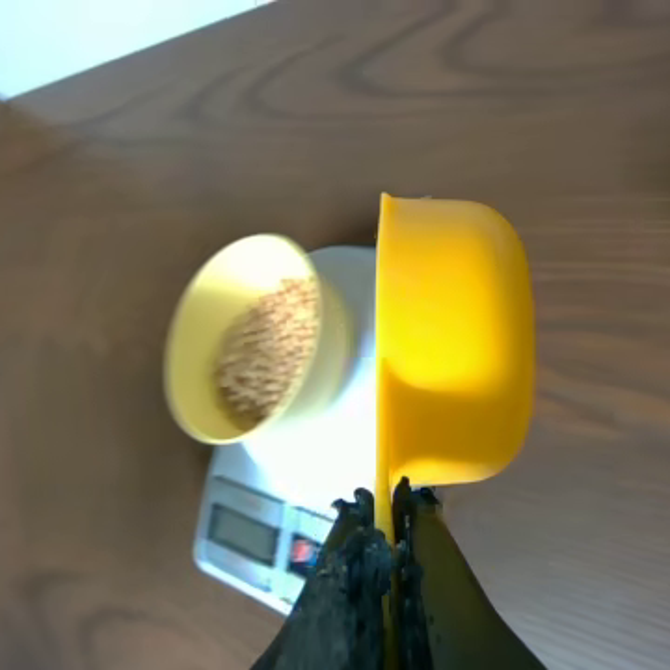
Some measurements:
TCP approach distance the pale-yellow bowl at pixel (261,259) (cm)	27
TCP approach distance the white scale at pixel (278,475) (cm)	23
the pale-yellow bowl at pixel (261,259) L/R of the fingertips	left
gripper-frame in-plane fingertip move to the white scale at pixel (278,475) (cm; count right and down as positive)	[-6, 16]
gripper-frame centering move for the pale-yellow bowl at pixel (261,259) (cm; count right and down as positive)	[-7, 4]
